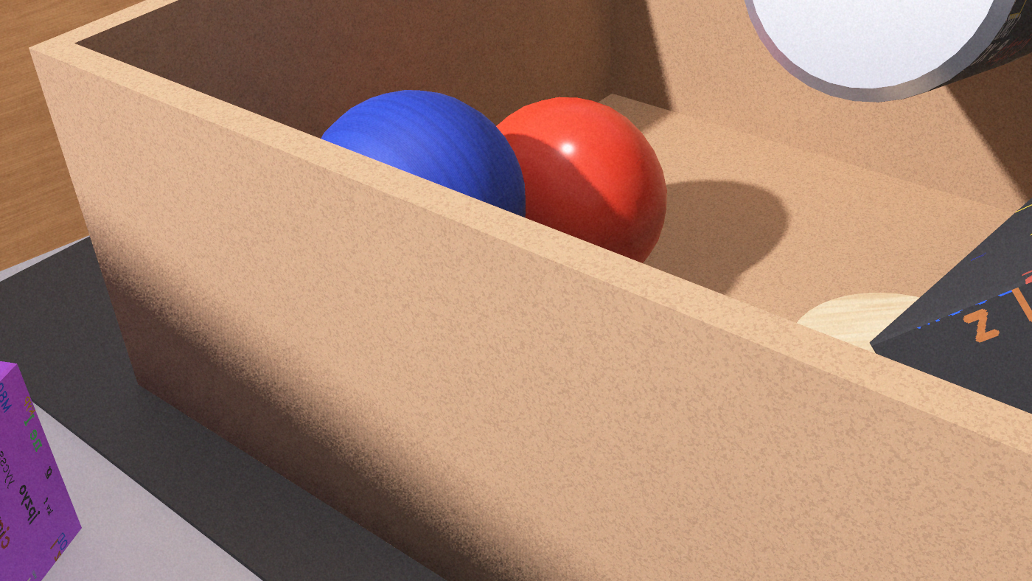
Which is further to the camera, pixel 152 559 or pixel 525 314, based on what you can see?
pixel 152 559

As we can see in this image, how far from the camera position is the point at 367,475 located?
325mm

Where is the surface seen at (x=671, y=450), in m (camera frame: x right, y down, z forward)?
(0.030, 0.031, 0.234)

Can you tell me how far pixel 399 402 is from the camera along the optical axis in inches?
11.58

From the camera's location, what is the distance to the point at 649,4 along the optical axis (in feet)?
1.665

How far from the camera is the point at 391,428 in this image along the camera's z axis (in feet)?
0.995

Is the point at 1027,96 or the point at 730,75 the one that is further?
the point at 730,75

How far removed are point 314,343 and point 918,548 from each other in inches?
6.34

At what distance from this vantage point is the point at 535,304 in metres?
0.240

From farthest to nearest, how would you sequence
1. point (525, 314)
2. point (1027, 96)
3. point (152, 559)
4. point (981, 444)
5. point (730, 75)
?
point (730, 75)
point (1027, 96)
point (152, 559)
point (525, 314)
point (981, 444)

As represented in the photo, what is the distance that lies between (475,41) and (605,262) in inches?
9.96

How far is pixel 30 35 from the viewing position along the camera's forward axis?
713 millimetres

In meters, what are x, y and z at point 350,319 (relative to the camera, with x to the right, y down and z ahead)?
(-0.040, 0.007, 0.290)

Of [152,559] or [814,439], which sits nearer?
[814,439]

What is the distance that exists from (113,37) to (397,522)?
0.158 m

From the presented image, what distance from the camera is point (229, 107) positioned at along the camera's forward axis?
0.964ft

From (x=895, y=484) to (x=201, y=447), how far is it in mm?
237

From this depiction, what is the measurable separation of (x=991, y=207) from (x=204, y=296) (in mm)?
286

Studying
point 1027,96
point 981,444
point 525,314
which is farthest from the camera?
point 1027,96

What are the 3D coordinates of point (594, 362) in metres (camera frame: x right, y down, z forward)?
(0.015, 0.014, 0.237)

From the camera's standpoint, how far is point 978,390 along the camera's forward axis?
26.1 cm

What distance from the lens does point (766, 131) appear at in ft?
1.639

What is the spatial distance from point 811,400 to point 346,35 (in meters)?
0.255
